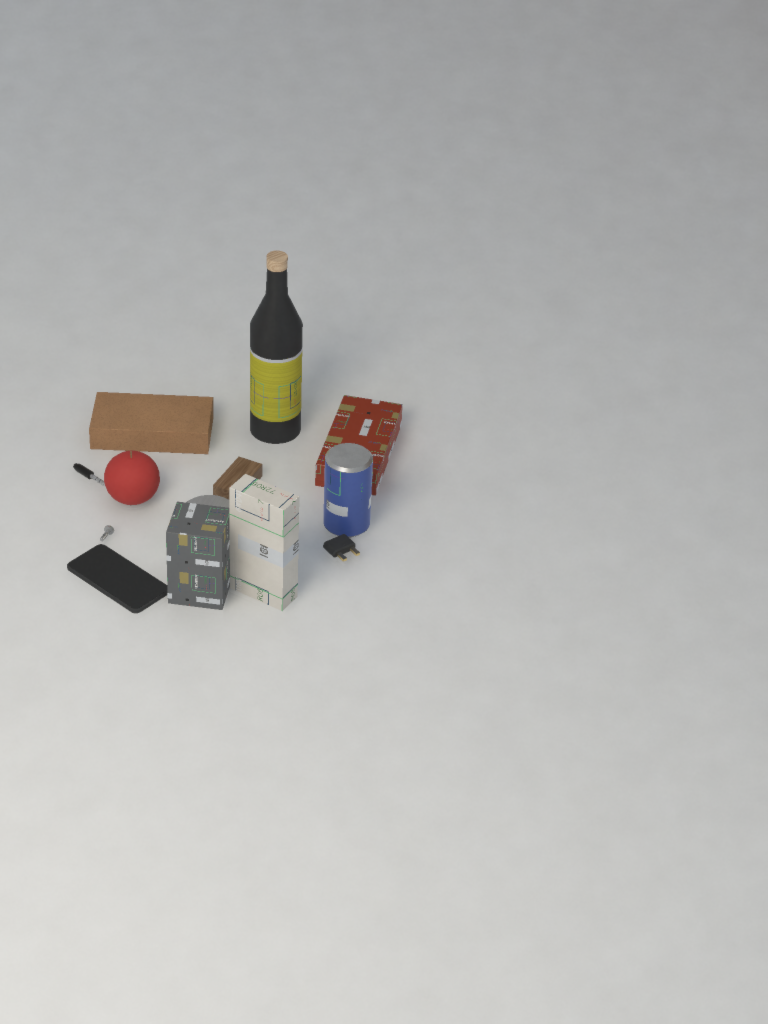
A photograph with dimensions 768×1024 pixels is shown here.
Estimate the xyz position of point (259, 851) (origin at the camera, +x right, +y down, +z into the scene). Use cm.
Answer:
(-14.8, 40.4, 261.0)

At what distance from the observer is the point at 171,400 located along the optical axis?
10.680ft

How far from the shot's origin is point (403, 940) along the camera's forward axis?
2.511m

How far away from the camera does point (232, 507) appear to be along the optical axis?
2.894 meters

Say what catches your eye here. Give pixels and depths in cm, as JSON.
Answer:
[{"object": "box", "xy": [198, 555], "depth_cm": 289.4}]

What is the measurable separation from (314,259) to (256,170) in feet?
1.014

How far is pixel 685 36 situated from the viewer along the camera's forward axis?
435.8cm

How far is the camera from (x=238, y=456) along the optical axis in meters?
3.181

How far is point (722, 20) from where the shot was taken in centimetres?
442.1

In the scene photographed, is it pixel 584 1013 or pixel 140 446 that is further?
pixel 140 446

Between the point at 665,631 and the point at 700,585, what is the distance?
11.4 cm

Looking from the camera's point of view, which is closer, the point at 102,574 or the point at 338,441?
the point at 102,574

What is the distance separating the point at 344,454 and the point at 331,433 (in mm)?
180

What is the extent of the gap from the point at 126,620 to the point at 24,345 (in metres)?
0.676

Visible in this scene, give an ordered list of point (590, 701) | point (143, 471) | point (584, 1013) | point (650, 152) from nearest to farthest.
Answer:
point (584, 1013) < point (590, 701) < point (143, 471) < point (650, 152)

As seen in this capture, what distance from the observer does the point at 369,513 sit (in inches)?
121.17

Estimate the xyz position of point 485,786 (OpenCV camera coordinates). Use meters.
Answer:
(0.125, 0.339, 2.709)

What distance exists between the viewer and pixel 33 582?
9.771 ft
